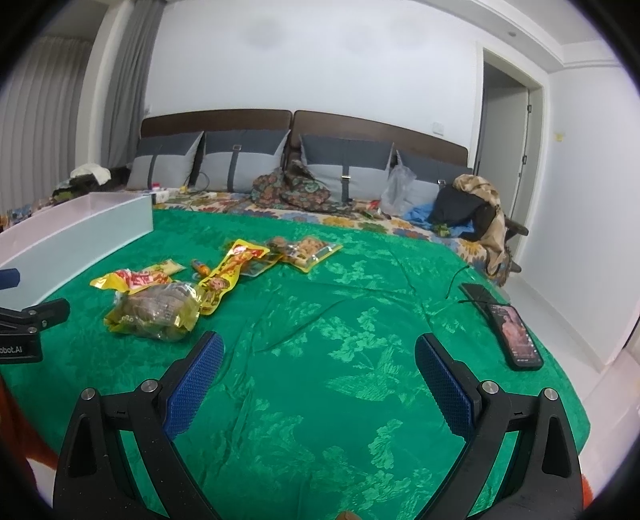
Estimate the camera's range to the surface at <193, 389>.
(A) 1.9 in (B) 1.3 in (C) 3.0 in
C
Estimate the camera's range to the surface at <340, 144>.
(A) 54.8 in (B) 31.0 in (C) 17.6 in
A
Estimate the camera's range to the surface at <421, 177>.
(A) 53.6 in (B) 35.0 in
A
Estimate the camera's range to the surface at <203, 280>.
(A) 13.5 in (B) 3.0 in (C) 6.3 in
A
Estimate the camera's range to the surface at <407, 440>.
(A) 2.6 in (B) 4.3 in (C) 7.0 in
C
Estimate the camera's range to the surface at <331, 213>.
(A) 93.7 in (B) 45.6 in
B
